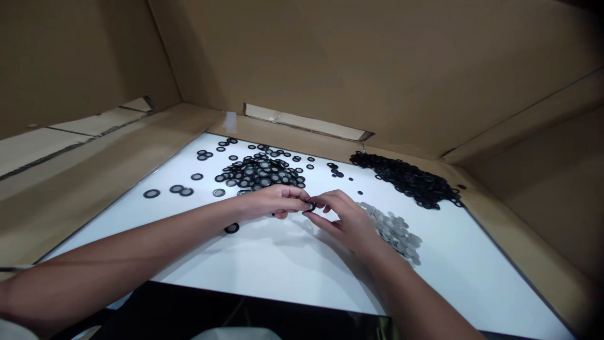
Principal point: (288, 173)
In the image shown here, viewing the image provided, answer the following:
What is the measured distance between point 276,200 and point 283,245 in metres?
0.123

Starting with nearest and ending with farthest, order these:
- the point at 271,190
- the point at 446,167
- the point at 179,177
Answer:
the point at 271,190 < the point at 179,177 < the point at 446,167

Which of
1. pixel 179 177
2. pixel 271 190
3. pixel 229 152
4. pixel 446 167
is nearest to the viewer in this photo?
pixel 271 190

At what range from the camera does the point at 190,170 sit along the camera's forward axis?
1.129 ft

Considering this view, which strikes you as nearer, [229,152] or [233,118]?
[229,152]

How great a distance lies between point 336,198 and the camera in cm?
21.1

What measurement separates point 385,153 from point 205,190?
0.652 m

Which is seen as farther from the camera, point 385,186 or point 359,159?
point 359,159

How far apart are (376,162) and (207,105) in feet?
2.168

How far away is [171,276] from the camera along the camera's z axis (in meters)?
0.201

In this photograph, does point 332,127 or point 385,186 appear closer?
point 385,186

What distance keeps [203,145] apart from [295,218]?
355 millimetres

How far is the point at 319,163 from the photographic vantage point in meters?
0.455

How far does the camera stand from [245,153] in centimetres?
42.0

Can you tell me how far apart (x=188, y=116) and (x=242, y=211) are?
1.583 feet

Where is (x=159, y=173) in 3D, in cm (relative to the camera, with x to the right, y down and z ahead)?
(-27.8, 0.1, 32.1)

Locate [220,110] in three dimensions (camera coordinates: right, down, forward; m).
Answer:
(-0.254, -0.310, 0.554)

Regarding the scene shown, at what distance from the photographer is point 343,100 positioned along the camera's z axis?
1.535ft

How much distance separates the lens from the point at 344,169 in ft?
1.503

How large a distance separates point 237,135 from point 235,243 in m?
0.394

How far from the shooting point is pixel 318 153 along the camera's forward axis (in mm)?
493

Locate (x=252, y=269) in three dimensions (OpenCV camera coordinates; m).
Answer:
(-0.055, 0.191, 0.222)

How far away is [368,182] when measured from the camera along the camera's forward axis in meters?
0.440
